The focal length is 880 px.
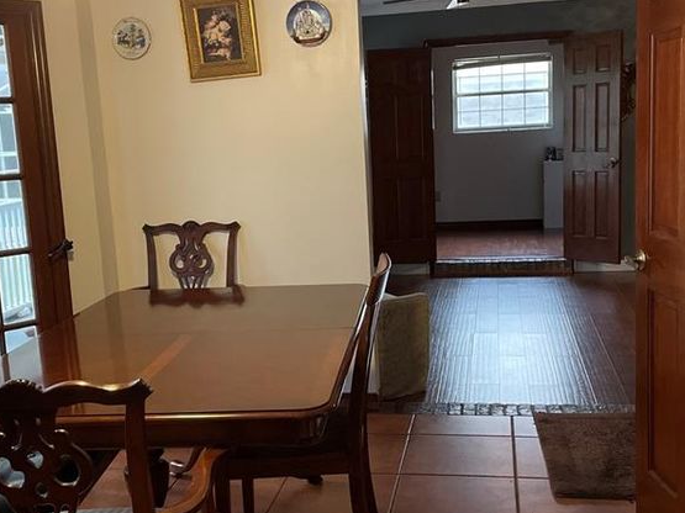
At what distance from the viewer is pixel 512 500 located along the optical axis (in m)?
3.11

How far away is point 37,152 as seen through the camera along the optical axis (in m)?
3.86

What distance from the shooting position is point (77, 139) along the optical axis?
4.00 meters

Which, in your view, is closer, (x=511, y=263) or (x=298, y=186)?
(x=298, y=186)

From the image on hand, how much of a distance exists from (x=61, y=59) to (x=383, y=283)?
220 cm

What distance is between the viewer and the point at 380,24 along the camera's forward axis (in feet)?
26.6

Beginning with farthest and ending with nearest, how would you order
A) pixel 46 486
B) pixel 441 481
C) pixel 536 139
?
pixel 536 139, pixel 441 481, pixel 46 486

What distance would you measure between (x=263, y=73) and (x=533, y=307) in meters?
3.11

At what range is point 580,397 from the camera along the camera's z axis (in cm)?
424

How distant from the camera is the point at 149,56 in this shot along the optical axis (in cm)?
408

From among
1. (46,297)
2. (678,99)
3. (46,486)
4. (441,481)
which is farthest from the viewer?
(46,297)

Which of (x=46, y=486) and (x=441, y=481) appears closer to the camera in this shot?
(x=46, y=486)

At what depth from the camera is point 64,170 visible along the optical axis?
3965mm

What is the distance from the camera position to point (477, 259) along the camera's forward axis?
7928 mm

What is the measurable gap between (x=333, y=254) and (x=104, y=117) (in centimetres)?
125

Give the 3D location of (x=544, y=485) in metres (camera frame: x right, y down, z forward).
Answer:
(0.73, 0.83, 3.21)

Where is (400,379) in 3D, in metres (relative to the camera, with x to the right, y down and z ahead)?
(0.28, 0.60, 4.29)

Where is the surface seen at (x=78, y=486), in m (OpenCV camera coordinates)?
(-0.50, 0.43, 1.64)

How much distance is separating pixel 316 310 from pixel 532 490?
3.39 feet

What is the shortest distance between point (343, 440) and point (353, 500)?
0.18 m

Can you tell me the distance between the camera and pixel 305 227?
4124mm

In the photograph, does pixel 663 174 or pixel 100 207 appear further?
pixel 100 207

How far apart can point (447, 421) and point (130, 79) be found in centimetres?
215
